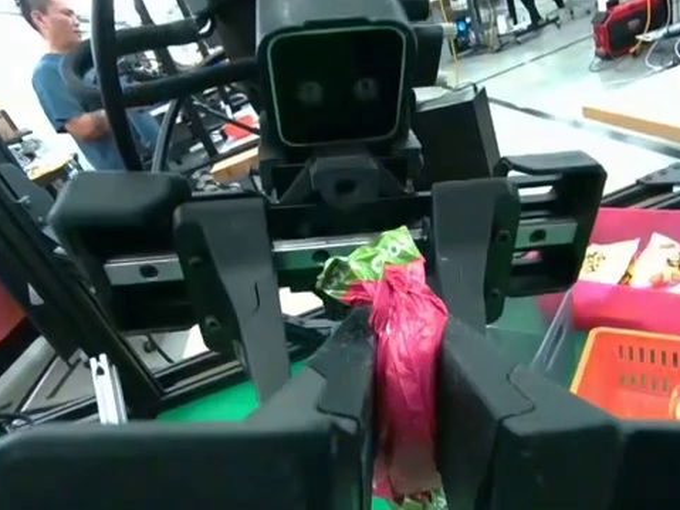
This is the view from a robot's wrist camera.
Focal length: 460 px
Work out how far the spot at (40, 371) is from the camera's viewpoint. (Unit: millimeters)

Looks like 3137 millimeters.

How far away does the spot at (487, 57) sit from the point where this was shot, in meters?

4.800 meters, roughly.

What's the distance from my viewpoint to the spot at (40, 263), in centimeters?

I'd say 48.7 centimeters.

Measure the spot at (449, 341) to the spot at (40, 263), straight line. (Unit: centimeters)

Roughly 52.4 centimeters in a straight line.

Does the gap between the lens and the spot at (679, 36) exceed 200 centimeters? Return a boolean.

true

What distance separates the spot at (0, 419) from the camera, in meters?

Maybe 0.644 meters.

